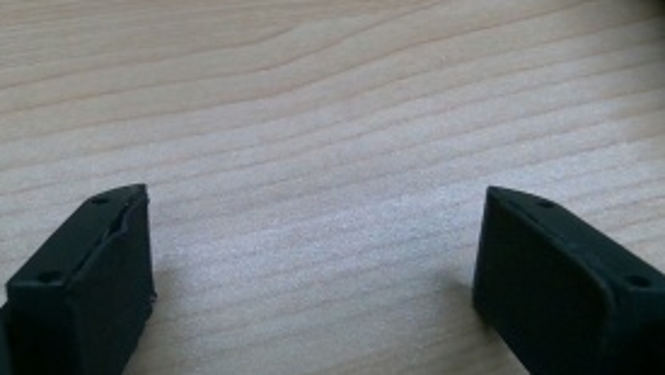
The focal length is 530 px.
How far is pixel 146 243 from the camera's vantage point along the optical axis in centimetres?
8.5

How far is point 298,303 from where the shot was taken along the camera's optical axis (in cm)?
10.5

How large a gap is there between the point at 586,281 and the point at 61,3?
0.144 m

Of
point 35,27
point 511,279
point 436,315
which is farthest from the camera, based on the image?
point 35,27

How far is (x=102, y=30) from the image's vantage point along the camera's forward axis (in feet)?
0.447

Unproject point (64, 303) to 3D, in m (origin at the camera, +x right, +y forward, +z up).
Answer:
(-0.032, 0.059, -0.014)

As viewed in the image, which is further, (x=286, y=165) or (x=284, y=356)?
(x=286, y=165)

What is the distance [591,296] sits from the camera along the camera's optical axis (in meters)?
0.069

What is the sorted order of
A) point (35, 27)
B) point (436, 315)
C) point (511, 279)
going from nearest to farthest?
point (511, 279), point (436, 315), point (35, 27)

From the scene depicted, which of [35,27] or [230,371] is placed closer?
[230,371]

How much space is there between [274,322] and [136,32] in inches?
3.44

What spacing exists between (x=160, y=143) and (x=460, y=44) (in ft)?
0.275

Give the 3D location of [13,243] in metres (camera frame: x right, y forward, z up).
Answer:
(-0.068, 0.104, -0.012)

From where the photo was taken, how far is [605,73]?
146mm

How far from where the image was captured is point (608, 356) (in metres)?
0.067

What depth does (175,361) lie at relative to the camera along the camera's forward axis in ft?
0.316

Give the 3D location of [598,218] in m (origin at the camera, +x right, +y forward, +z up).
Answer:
(0.058, 0.123, -0.007)

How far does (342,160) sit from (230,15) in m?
0.055

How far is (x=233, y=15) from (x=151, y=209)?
2.47 inches

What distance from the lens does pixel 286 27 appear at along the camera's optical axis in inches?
5.66

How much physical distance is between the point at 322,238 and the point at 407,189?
0.023 m

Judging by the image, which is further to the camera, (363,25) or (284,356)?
(363,25)

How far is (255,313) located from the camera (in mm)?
103
